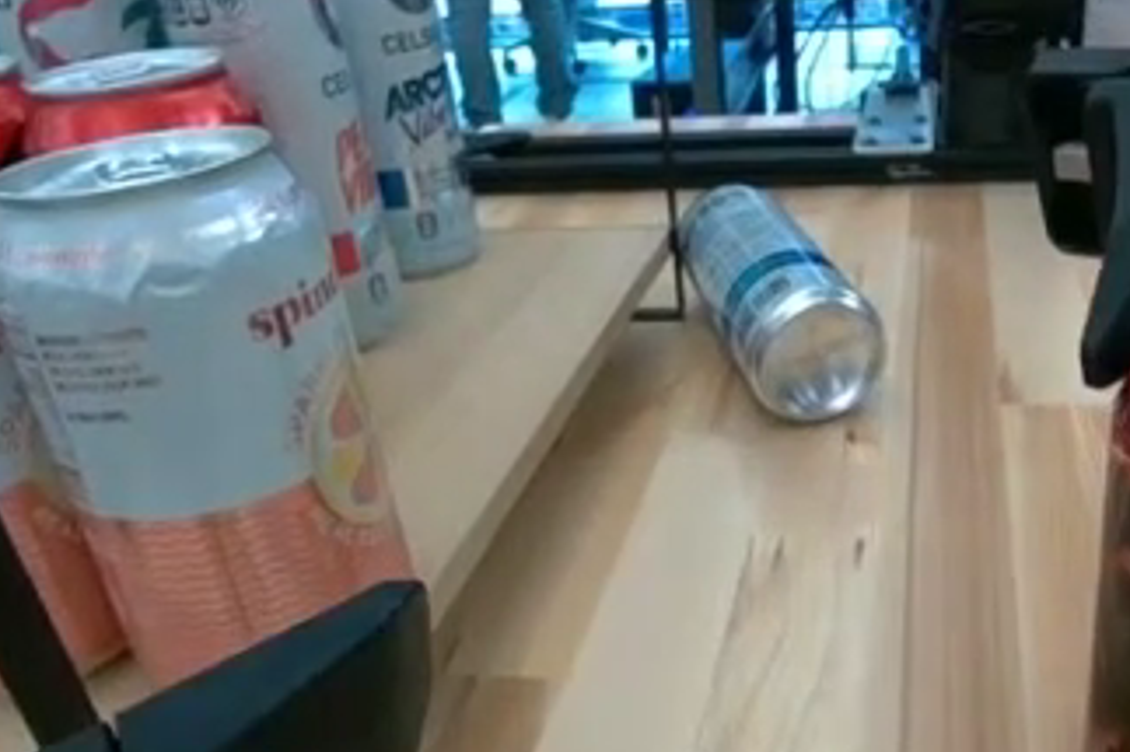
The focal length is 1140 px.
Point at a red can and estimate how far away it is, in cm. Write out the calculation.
Pixel: (131, 92)
Edges: (34, 111), (231, 82)
Size in pixels = sqrt((231 - 34)^2 + (111 - 82)^2) = 199 px
Physical size: about 5.3 cm
Distance = focal length * physical size / size in pixels = 1140 * 5.3 / 199 = 30.4 cm
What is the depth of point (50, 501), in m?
0.259
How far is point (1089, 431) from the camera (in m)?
0.453
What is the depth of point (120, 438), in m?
0.231
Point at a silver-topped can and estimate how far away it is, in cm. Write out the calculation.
Pixel: (792, 316)
Edges: (729, 346), (825, 259)
Size in pixels = sqrt((825 - 729)^2 + (346 - 259)^2) = 130 px
Physical size: about 5.4 cm
Distance = focal length * physical size / size in pixels = 1140 * 5.4 / 130 = 47.4 cm
